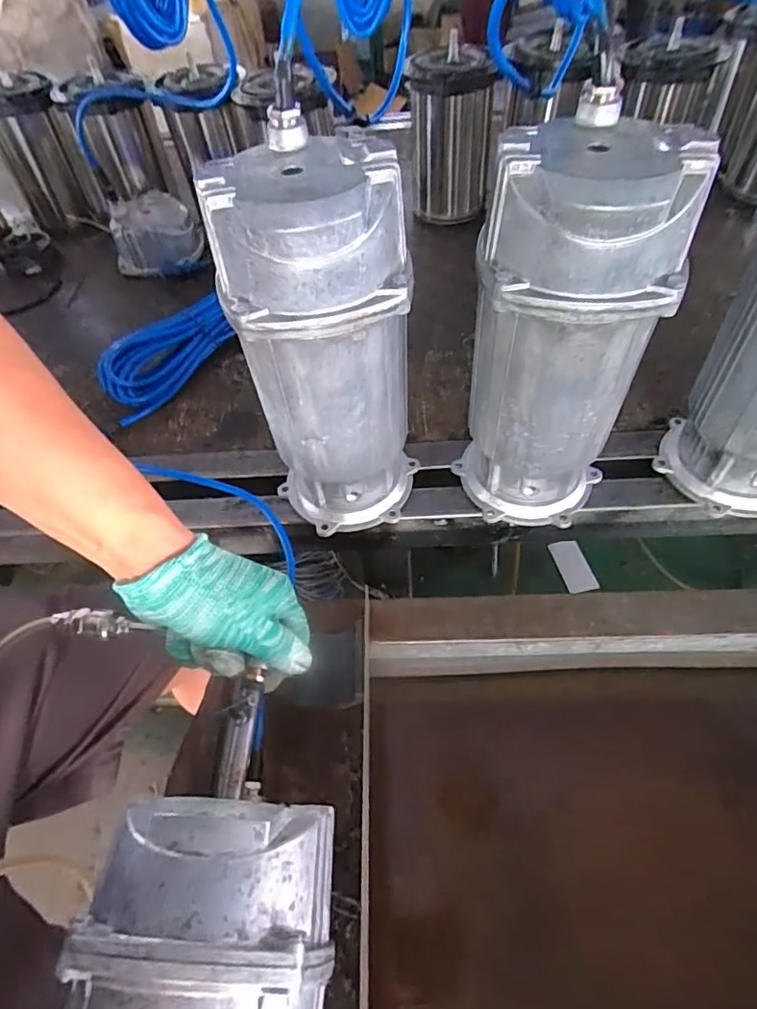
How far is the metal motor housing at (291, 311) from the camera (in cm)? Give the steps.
Edge pixels: (291, 152), (370, 528)
True size ≈ 30.8 cm
Size in pixels = sqrt((370 - 291)^2 + (528 - 152)^2) = 384 px
Focal length ≈ 540 px
Depth = focal length * true size / size in pixels = 540 * 30.8 / 384 = 43.3 cm
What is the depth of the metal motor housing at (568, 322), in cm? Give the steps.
Edge pixels: (620, 118), (537, 523)
True size ≈ 32.5 cm
Size in pixels = sqrt((620 - 537)^2 + (523 - 118)^2) = 413 px
Depth = focal length * true size / size in pixels = 540 * 32.5 / 413 = 42.5 cm
